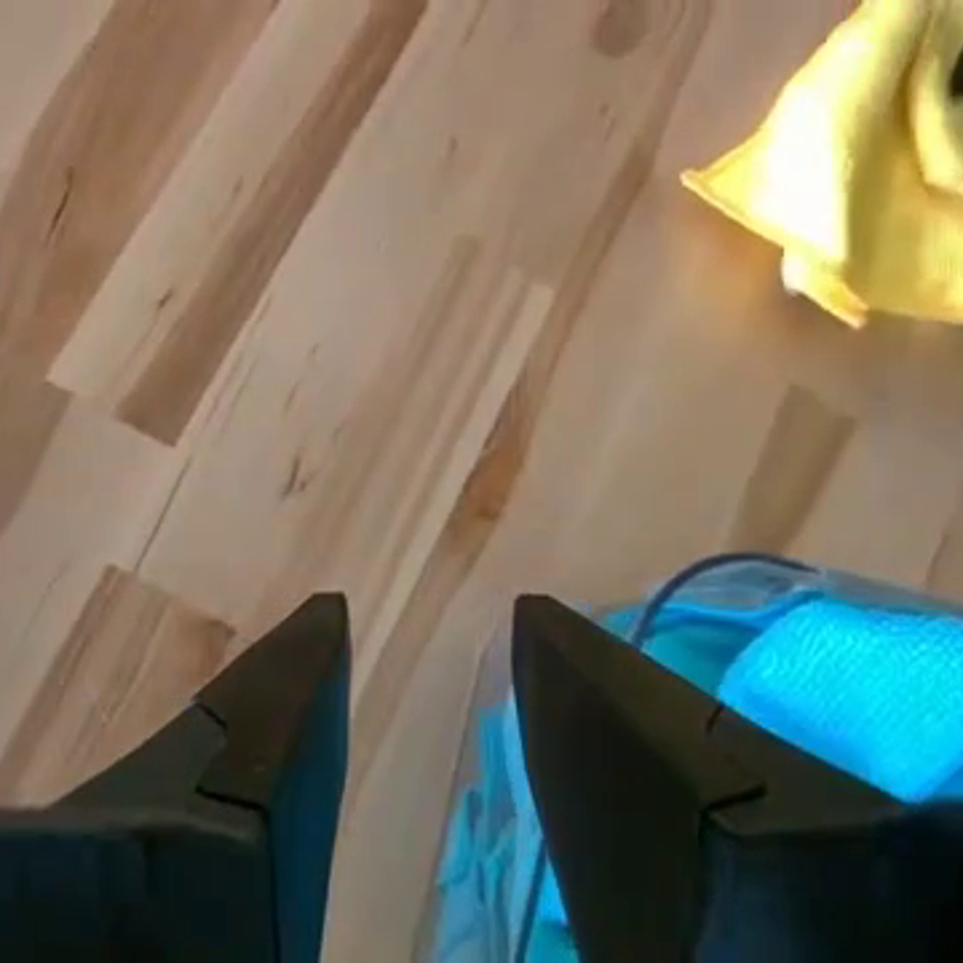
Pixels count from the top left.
lateral correction for the yellow towel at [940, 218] (metres; use signs: + is right): 0.195
Up/down to aim the jaws at the yellow towel (camera frame): up
depth of the yellow towel (metres): 0.305
